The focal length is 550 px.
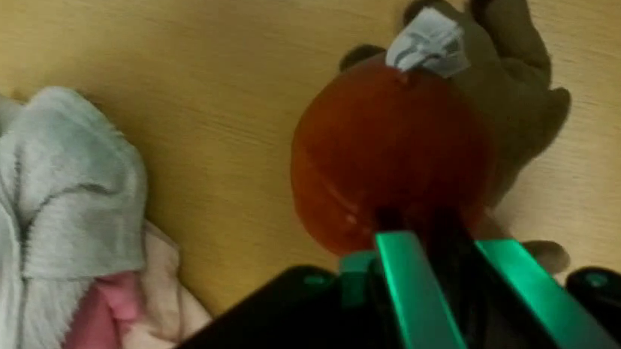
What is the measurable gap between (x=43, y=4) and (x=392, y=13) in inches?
9.95

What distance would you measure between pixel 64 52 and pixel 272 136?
16.5cm

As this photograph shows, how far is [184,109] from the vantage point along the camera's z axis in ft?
1.277

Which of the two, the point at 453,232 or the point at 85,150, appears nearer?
the point at 453,232

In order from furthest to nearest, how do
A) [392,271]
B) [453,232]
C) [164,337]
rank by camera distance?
[164,337]
[453,232]
[392,271]

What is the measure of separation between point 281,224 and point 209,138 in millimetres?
79

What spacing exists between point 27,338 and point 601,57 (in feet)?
1.277

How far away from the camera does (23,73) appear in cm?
40.5

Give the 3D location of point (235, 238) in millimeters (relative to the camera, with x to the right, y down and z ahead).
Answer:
(-52, 44, 385)

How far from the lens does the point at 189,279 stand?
38.9 cm

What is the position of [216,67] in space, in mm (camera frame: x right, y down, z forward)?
(-66, -75, 386)

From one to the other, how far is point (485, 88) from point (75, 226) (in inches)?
9.61

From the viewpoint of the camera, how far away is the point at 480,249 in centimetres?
13.6

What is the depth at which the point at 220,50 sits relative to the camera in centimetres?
38.6

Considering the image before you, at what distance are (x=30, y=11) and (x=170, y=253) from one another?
0.207 m

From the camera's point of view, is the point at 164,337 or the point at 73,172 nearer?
the point at 73,172

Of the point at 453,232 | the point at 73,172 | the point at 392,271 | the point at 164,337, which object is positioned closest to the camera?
the point at 392,271

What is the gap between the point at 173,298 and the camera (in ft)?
1.210

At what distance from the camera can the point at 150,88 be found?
1.287ft

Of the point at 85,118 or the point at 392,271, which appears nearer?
the point at 392,271

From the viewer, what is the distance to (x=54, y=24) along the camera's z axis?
1.317 feet

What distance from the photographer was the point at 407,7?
1.211ft

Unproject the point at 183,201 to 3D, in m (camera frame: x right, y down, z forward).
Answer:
(-0.089, 0.019, 0.389)
